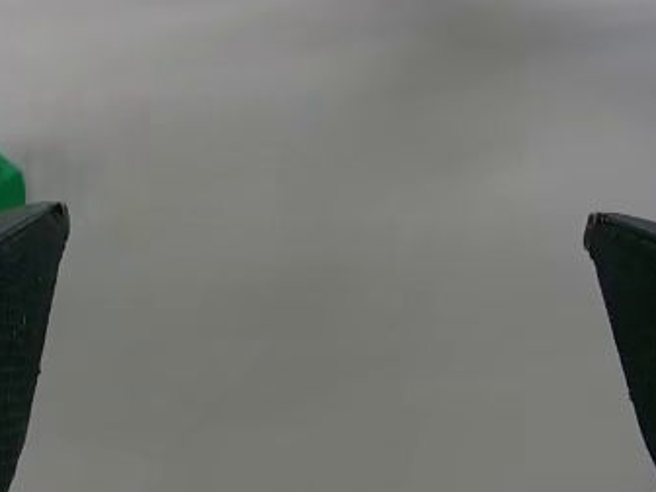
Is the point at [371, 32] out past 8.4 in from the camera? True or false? True.
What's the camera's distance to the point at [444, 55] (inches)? Roughly 13.2 in.
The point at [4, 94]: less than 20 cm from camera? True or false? False.
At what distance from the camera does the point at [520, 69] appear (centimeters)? I'd estimate 32.8 cm.
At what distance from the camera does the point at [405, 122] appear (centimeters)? The depth is 29.8 cm.
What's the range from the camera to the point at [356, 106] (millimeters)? 305 mm.
